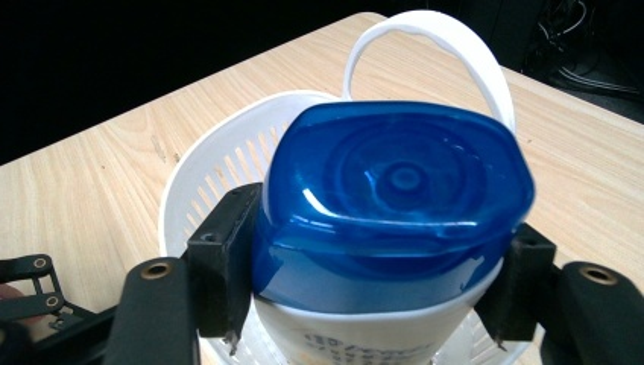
How far does the basket at pixel (193, 178) lie from the point of view of this shot?
=> Its depth is about 16 centimeters.
Work out how far point (612, 79) is from the basket at pixel (193, 178).
=> Close to 172 centimeters.
how far away is point (111, 224) from the camera in this shot
=> Estimated at 27 centimeters.
Work out how far point (283, 88) is from the camera's viewpoint.
=> It's roughly 37 centimeters from the lens.
Of point (283, 99) and point (120, 245), which sits deeper in the scene?
=> Point (120, 245) is further.
What distance separates point (307, 230) from the camera?
=> 6 centimeters or so.
Tell me the distance between point (283, 88) and point (559, 35).
=> Estimated: 133 centimeters.
